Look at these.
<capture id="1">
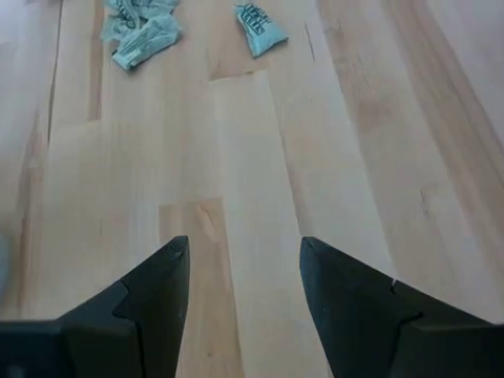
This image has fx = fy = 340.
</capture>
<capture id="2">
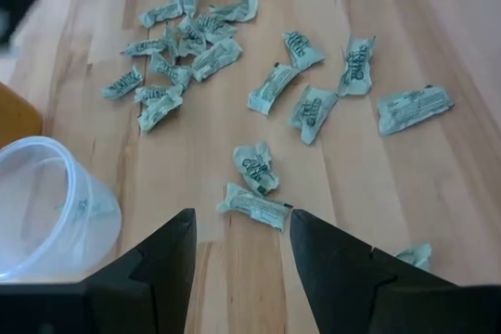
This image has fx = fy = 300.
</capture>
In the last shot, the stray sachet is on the right.
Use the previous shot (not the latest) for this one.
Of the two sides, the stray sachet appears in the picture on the left.
